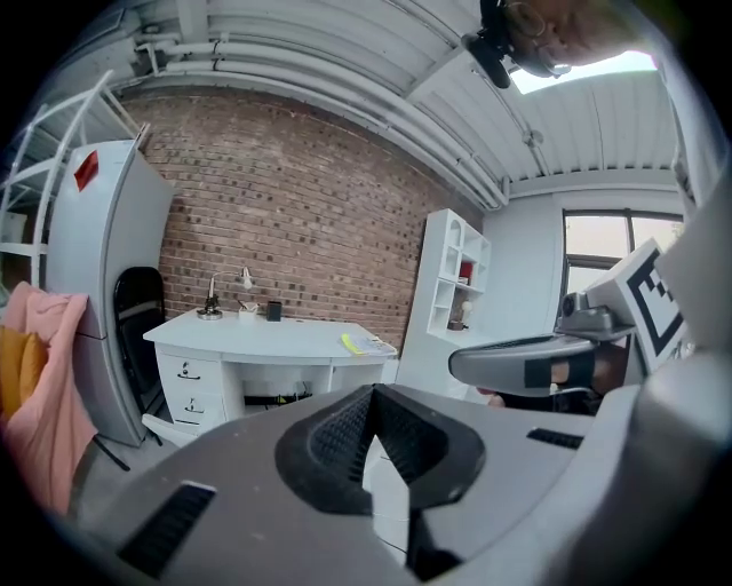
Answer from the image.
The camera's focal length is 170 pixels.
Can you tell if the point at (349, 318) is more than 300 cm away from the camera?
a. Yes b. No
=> b. No
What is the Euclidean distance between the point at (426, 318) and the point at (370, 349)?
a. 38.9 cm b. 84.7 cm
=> b. 84.7 cm
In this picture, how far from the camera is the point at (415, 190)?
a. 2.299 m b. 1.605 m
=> b. 1.605 m
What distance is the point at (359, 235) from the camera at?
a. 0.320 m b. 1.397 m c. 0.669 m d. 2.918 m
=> b. 1.397 m
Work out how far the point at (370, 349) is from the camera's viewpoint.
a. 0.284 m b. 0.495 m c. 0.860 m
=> c. 0.860 m
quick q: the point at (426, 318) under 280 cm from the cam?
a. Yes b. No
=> a. Yes
